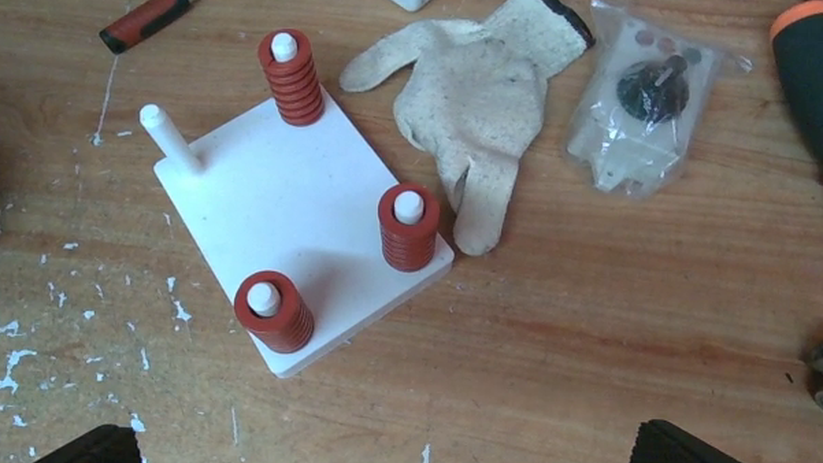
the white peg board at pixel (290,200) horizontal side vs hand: left
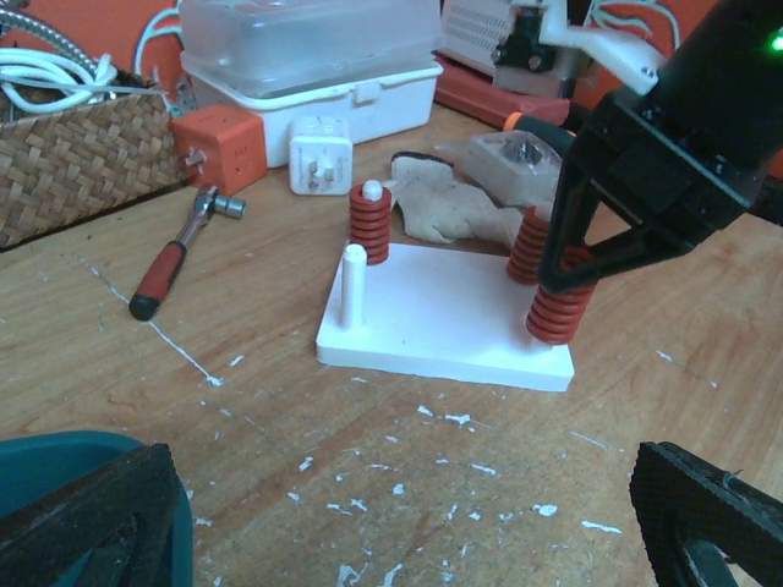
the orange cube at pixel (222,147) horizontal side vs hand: left
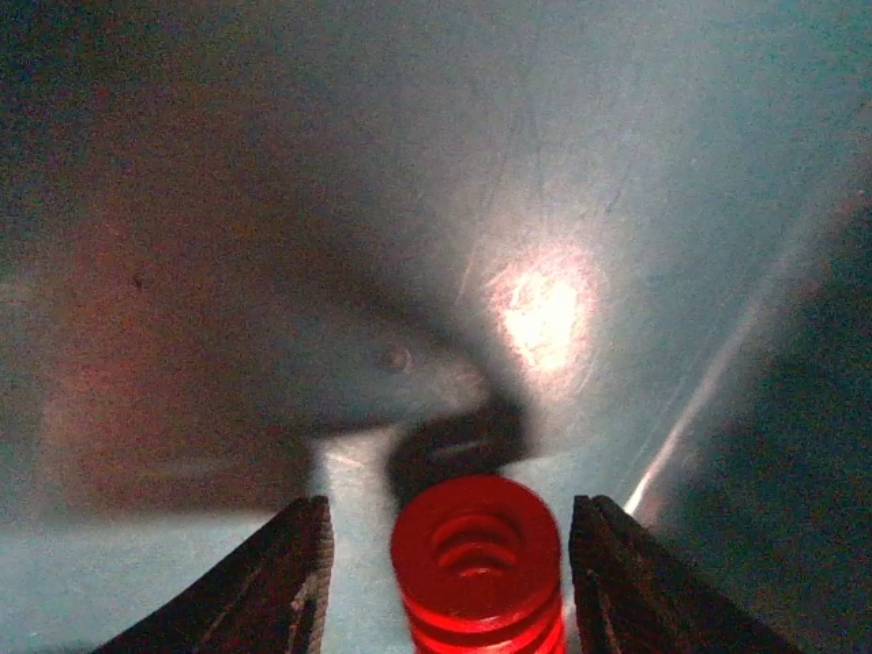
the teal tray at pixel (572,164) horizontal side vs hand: right
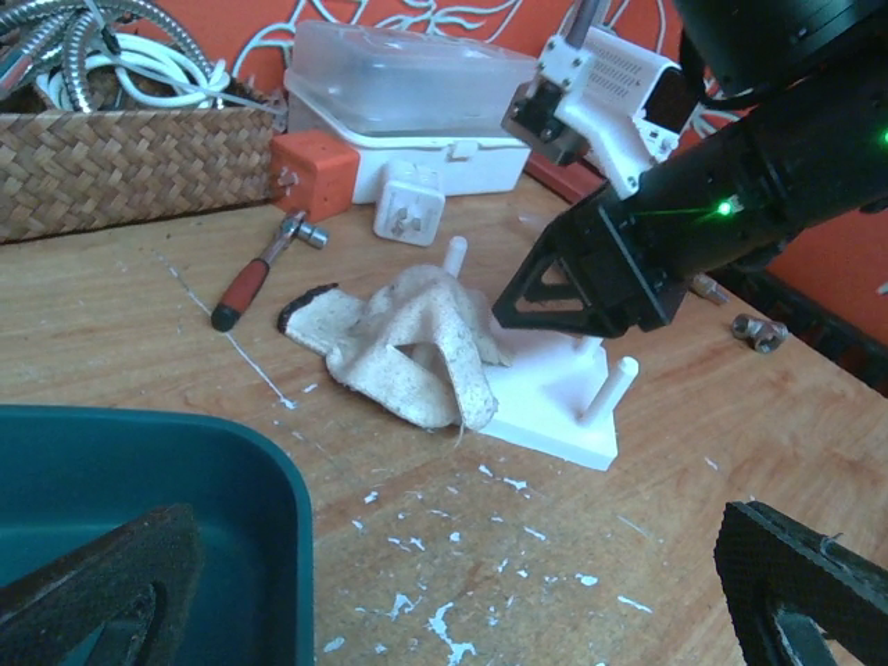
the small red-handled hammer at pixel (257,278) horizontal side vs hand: left
